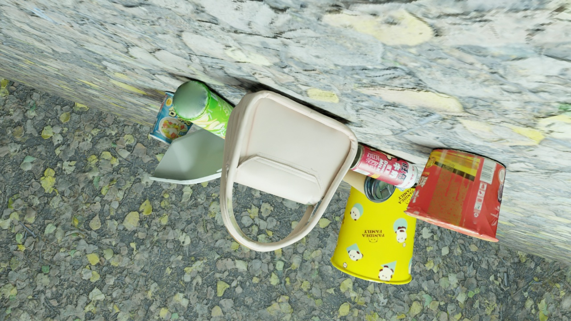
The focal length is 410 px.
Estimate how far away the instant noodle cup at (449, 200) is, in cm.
61.7
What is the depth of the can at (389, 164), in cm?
80.5
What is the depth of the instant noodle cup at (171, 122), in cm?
96.8
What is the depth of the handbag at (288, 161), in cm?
63.0
